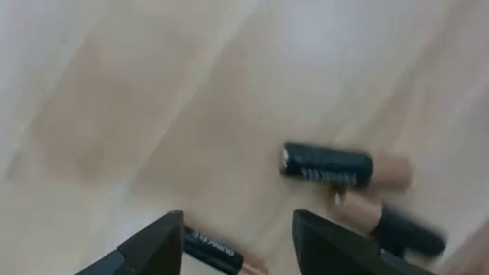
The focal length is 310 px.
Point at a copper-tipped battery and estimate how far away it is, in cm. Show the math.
Pixel: (354, 169)
Edge pixels: (344, 186), (348, 150)
Size in pixels = √((348 - 344)² + (186 - 150)²) = 36 px
Real size ≈ 1.4 cm
Depth = focal length × real size / size in pixels = 310 × 1.4 / 36 = 12.1 cm
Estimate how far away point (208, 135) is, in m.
0.126
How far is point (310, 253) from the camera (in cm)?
9.1
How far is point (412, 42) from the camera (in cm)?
11.8
